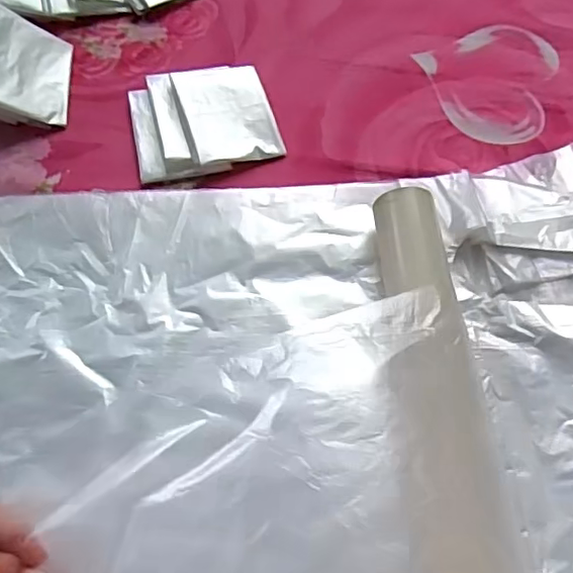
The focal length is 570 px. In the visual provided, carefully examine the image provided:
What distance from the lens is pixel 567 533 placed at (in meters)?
0.294

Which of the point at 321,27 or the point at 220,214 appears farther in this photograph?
the point at 321,27

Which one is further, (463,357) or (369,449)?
(463,357)

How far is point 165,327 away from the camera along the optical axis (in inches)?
13.76

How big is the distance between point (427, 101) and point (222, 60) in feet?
0.540

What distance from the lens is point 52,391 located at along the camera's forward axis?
32.7 centimetres

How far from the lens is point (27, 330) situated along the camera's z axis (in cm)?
34.3

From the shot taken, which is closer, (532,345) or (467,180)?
(532,345)

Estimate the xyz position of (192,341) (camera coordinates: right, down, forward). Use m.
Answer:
(-0.056, 0.032, 0.343)

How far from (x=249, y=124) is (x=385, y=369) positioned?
22.1cm

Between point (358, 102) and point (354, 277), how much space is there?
15.4cm

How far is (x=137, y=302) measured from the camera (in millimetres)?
356

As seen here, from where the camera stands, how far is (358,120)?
1.411ft

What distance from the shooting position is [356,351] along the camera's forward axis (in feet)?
0.941

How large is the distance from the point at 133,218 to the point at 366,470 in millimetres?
223

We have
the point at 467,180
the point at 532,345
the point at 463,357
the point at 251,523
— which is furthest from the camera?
the point at 467,180

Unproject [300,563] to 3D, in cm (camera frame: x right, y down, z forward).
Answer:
(0.6, 11.4, 23.5)

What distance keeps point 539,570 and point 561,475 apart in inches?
2.00

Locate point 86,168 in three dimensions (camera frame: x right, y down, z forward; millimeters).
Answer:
(-139, -83, 405)

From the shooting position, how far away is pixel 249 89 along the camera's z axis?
427 mm

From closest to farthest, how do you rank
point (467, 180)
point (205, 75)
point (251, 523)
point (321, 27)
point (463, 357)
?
point (251, 523), point (463, 357), point (467, 180), point (205, 75), point (321, 27)

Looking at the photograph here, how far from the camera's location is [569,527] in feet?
0.969

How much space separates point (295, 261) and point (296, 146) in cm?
9.9
